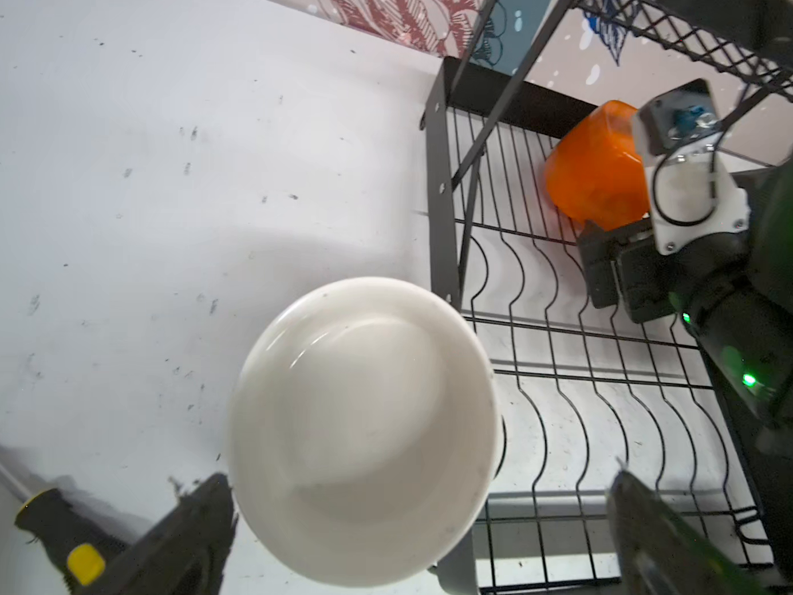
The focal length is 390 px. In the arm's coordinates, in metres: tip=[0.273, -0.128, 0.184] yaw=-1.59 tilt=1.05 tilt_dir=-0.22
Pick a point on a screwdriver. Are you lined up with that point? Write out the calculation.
Screwdriver: at (79, 545)
Going straight down, the gripper lands at: (321, 513)
Gap right in the picture ≈ -0.113 m
Gap up in the picture ≈ -0.012 m
Picture right, in the arm's axes = (cos(yaw), sin(yaw)) = (cos(-1.59), sin(-1.59)) = (-0.019, -1.000)
Picture up, in the arm's axes = (-sin(yaw), cos(yaw)) = (1.000, -0.019)
Move = gap right × picture right + gap up × picture up = -0.113 × (-0.019, -1.000) + (-0.012) × (1.000, -0.019) = (-0.010, 0.113) m
New position = tip + move = (0.273, -0.128) + (-0.010, 0.113) = (0.263, -0.015) m
Distance to move = √((-0.010)² + 0.113²) = 0.113 m
Lined up (within 0.02 m)? 0.113 ≥ 0.02, so no
